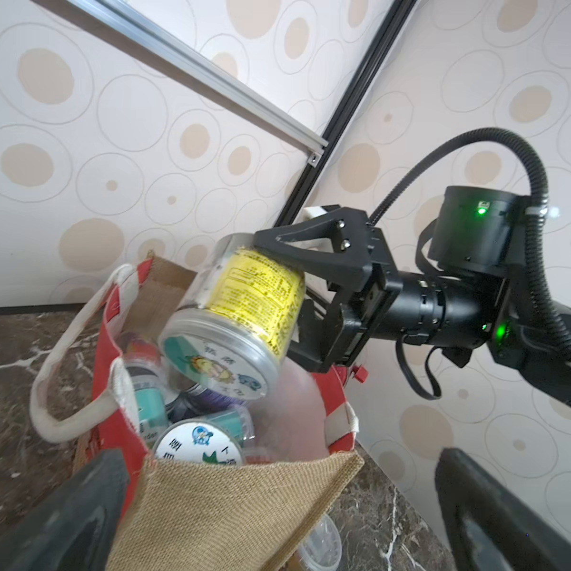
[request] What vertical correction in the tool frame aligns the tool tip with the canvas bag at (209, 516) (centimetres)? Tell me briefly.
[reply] It's 12.9 cm down.
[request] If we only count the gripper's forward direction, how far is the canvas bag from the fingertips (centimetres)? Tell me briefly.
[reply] 5.8 cm ahead.
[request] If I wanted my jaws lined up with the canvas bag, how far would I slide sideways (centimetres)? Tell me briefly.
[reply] Estimate: 4.5 cm left.
